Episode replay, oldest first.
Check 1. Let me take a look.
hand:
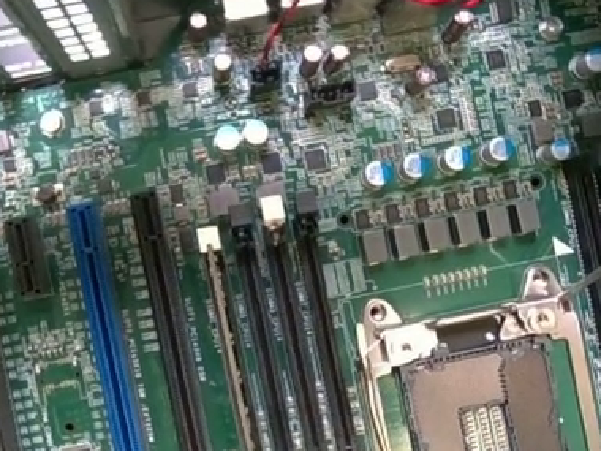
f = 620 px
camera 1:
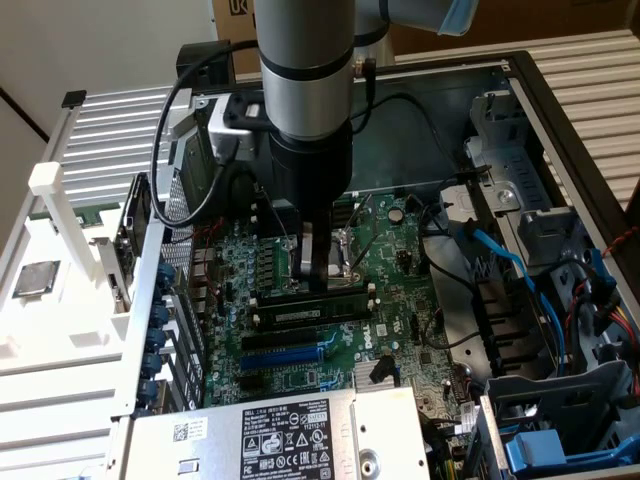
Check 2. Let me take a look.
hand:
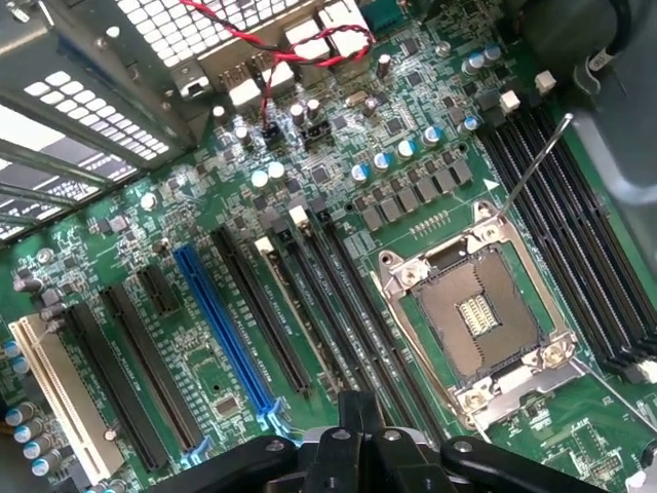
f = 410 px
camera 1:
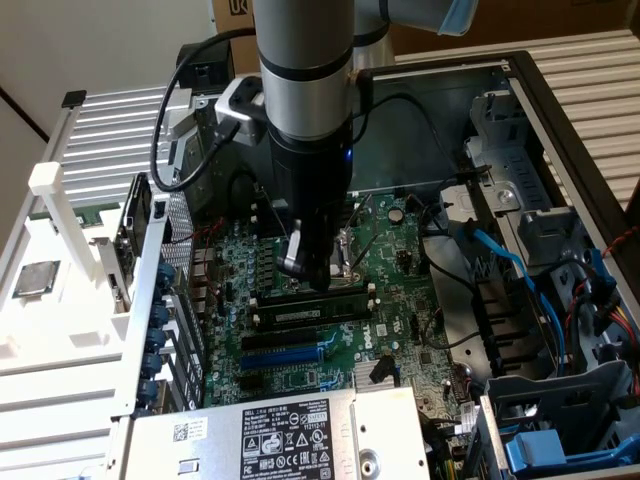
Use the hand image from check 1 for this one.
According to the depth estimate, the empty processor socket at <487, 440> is 21.2 cm from the camera.
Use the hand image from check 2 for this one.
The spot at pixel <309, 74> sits 19.6 cm from the camera.
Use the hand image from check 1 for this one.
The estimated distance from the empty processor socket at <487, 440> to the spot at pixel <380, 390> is 4.1 cm.
